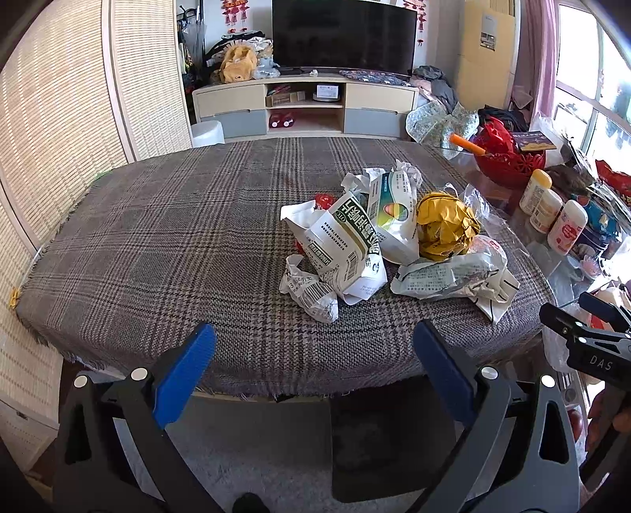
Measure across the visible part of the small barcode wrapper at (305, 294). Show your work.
Actual span ≈ 3.2 cm
Edge pixels: (296, 303), (320, 280)
Span in the image = √((320 − 296)² + (303 − 280)²) = 33 px
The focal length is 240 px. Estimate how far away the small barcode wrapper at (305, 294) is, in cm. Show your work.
Depth = focal length × actual span / span in the image = 240 × 3.2 / 33 = 23.3 cm
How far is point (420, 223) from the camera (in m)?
0.25
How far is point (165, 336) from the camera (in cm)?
20.4
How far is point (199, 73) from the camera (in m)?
1.32
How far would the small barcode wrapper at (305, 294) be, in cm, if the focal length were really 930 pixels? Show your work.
Depth = focal length × actual span / span in the image = 930 × 3.2 / 33 = 90.2 cm
